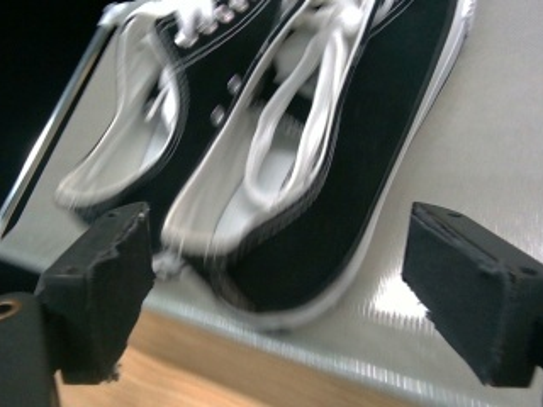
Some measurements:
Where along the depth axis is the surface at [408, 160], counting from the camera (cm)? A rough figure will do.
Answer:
38 cm
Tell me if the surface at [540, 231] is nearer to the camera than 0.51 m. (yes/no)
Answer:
yes
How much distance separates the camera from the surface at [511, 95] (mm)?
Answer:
368 mm
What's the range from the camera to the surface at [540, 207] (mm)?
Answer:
322 mm
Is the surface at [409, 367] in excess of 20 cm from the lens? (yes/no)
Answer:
yes
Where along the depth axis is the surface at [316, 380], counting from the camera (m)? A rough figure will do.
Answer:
0.33 m
